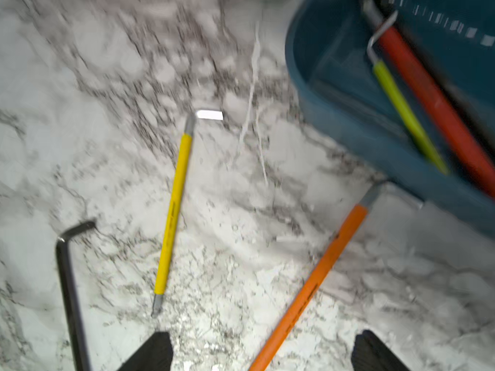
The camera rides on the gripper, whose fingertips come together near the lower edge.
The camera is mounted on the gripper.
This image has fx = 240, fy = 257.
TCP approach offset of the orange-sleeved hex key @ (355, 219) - 0.121 m
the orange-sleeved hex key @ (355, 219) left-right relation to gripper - Right
